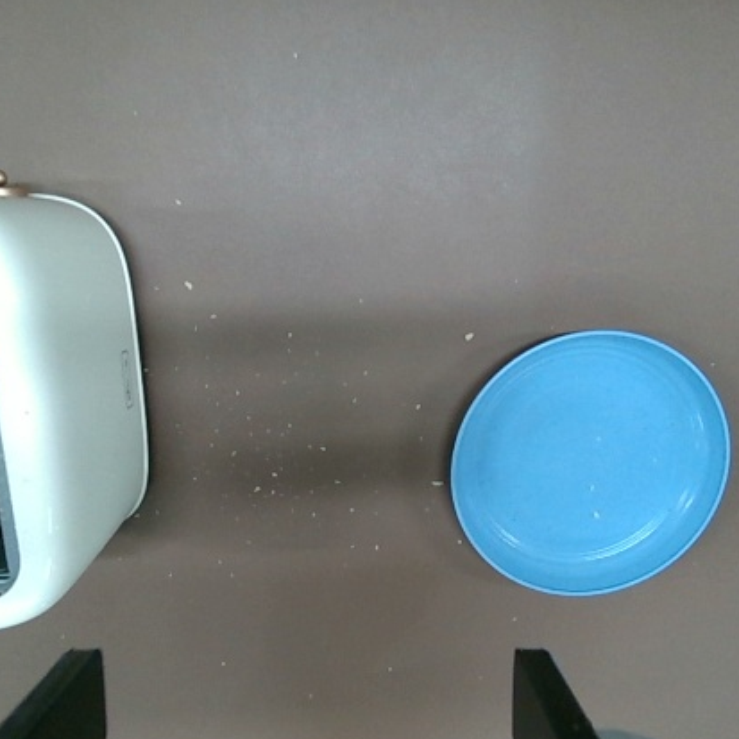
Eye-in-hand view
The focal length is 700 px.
Input: Which side of the gripper, from the camera's view, would an incorrect description put the white toaster on, left or right?
Output: Right
Input: Which half of the photo, left or right, would you crop off to keep the white toaster?
Output: Right
